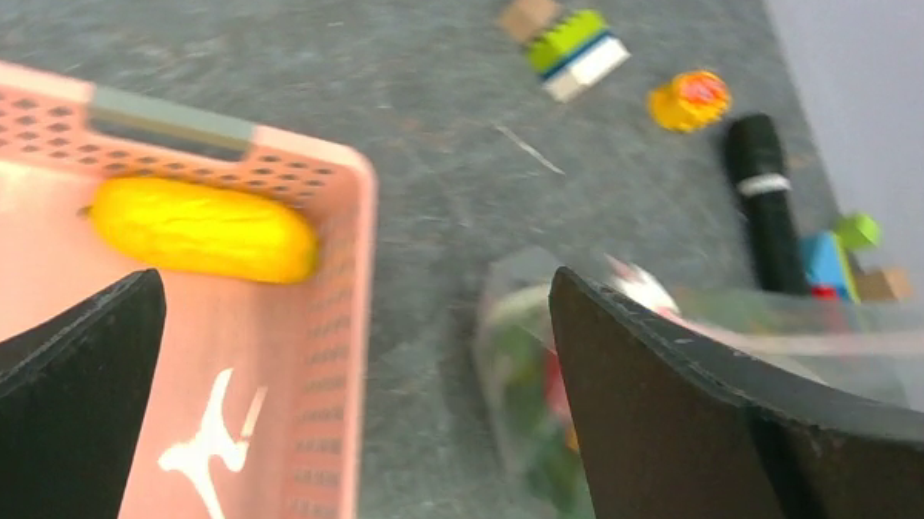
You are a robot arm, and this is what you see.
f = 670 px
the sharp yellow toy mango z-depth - 0.345 metres
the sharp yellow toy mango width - 0.046 metres
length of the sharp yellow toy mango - 0.122 metres
